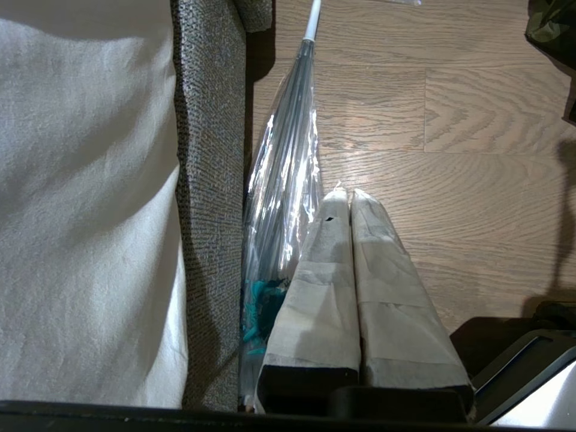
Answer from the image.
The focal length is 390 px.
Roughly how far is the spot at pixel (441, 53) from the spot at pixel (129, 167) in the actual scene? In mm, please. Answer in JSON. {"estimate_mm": 543}
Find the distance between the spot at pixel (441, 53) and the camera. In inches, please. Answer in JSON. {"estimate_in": 23.1}
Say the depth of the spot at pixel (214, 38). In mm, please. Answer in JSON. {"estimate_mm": 342}
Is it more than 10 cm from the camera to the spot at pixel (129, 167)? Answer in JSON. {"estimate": true}
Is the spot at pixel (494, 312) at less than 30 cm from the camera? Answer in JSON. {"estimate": false}
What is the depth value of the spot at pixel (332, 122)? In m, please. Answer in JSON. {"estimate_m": 0.599}
